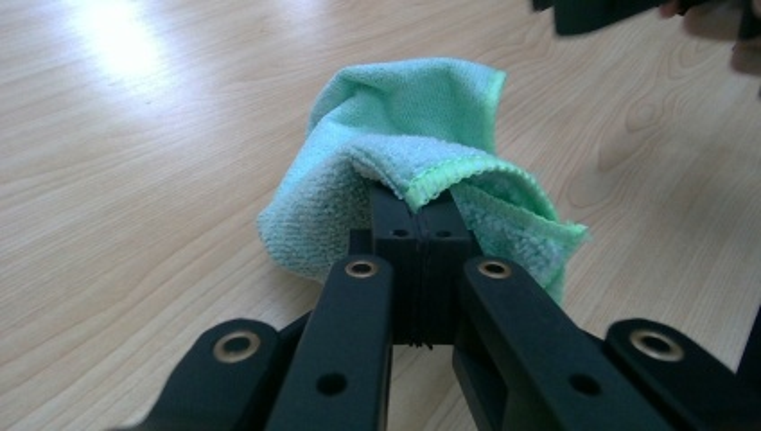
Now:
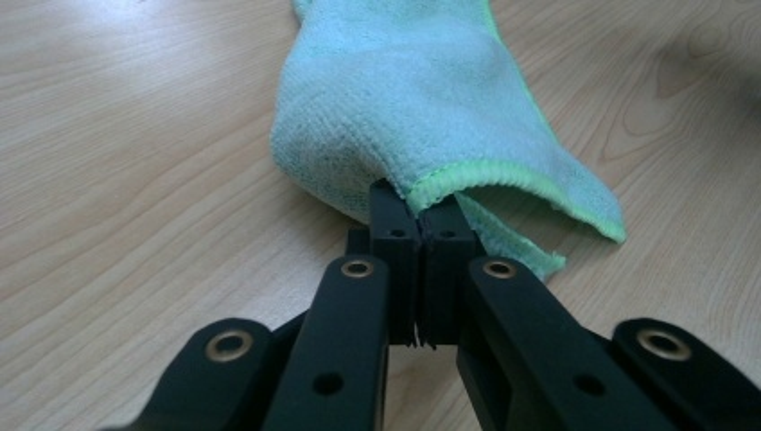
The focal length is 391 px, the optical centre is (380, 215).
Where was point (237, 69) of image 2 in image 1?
[229, 161]
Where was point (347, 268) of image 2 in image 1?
on the gripper
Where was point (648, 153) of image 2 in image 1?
[590, 223]
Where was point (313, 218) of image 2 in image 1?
[292, 297]
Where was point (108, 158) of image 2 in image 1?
[116, 249]
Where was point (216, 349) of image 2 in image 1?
on the gripper
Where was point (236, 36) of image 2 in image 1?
[228, 131]
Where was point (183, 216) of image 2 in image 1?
[180, 299]
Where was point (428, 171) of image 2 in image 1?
moved
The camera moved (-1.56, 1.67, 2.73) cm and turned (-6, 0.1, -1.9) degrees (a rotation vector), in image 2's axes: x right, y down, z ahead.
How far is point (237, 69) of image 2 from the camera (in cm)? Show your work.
Same point in image 1: (229, 161)
Lens distortion: small
With the camera's turn undone = (229, 161) rotated by (6, -0.1, 1.9) degrees = (228, 113)
Shift in y = 113 - 69 = 44 px
Pixels from centre = 113 - 215 = -102 px
Depth = (focal length × move down - pixels from centre × move ahead) / shift = (391 × 1.67 - (-102) × 2.73) / 44 = (652.97 - (-278.46)) / 44 = 931.43 / 44 = 21.2 cm
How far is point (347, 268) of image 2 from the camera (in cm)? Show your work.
Same point in image 1: it moves with the camera, so can't triangulate
Depth by eye ≈ 7.6 cm
